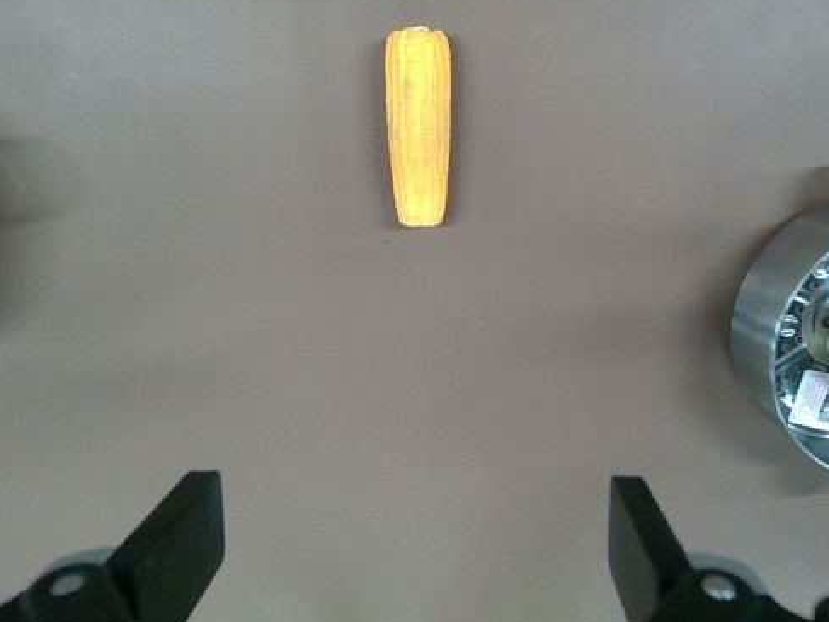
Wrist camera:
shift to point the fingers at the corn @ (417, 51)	2.2 cm to the left, then 17.0 cm up
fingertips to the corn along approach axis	35.4 cm
